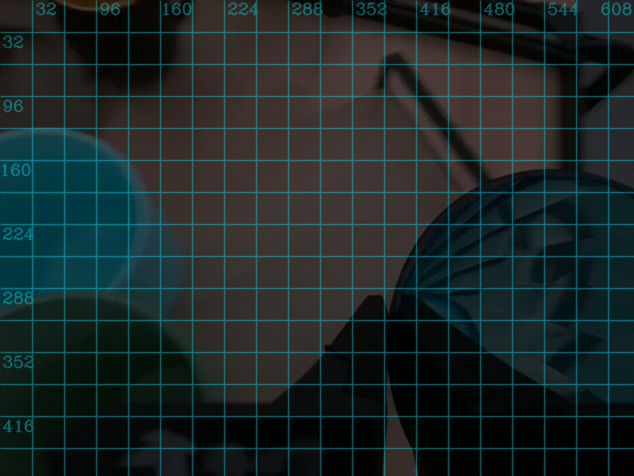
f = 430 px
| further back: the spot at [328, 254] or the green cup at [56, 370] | The spot at [328, 254] |
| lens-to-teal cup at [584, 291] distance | 5 inches |
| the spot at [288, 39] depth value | 20 inches |
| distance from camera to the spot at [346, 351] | 3 inches |
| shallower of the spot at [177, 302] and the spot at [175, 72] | The spot at [177, 302] |
